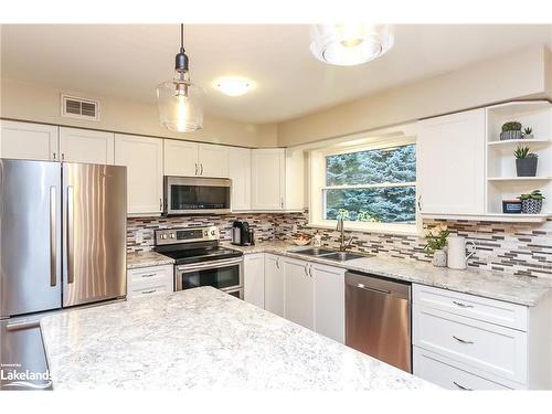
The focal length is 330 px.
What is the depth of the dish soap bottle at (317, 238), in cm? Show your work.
Edges: (316, 230), (317, 247)
Actual size ~ 19.7 cm
Size in the image = sqrt((317 - 316)**2 + (247 - 230)**2) = 17 px
Distance = focal length * actual size / size in the image = 330 * 19.7 / 17 = 382.4 cm
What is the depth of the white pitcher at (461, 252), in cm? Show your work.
Edges: (460, 236), (460, 269)
Actual size ~ 25.5 cm
Size in the image = 269 - 236 = 33 px
Distance = focal length * actual size / size in the image = 330 * 25.5 / 33 = 255.0 cm
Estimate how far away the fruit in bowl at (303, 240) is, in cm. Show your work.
Edges: (293, 239), (310, 239)
Actual size ~ 20.3 cm
Size in the image = 310 - 293 = 17 px
Distance = focal length * actual size / size in the image = 330 * 20.3 / 17 = 394.1 cm
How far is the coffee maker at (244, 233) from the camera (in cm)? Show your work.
Edges: (243, 221), (243, 246)
Actual size ~ 29.6 cm
Size in the image = 246 - 221 = 25 px
Distance = focal length * actual size / size in the image = 330 * 29.6 / 25 = 390.7 cm
